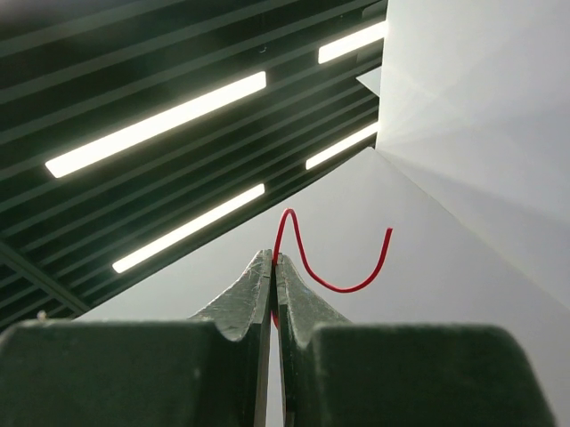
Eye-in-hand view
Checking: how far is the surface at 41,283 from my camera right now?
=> around 198 cm
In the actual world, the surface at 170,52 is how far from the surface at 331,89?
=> around 128 cm
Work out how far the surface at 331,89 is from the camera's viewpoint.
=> around 252 cm
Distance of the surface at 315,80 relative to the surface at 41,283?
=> around 210 cm
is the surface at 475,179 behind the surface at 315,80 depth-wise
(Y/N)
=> N
